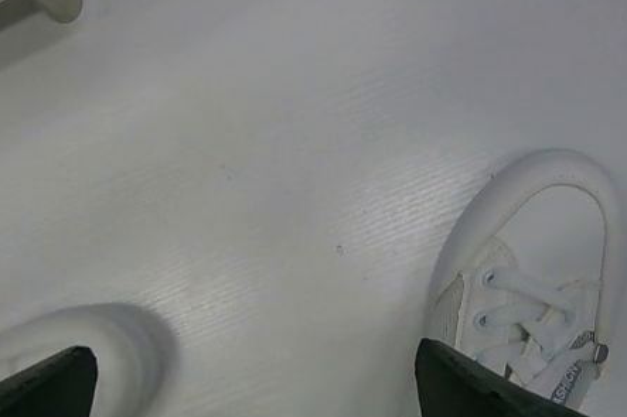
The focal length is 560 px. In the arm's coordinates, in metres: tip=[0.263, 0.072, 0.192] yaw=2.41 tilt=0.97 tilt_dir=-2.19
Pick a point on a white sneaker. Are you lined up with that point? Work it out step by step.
White sneaker: at (530, 273)
Spot straight below the gripper: (313, 342)
Offset right in the image ≈ 0.101 m
Offset up in the image ≈ 0.031 m
Image right, in the arm's axes = (cos(yaw), sin(yaw)) = (cos(2.41), sin(2.41)) = (-0.744, 0.668)
Image up, in the arm's axes = (-sin(yaw), cos(yaw)) = (-0.668, -0.744)
Move = offset right · image right + offset up · image up = 0.101 · (-0.744, 0.668) + 0.031 · (-0.668, -0.744) = (-0.096, 0.044) m
New position = tip + move = (0.263, 0.072) + (-0.096, 0.044) = (0.167, 0.116) m
Distance to move = √((-0.096)² + 0.044²) = 0.106 m
Lined up (within 0.02 m)? 0.106 ≥ 0.02, so no
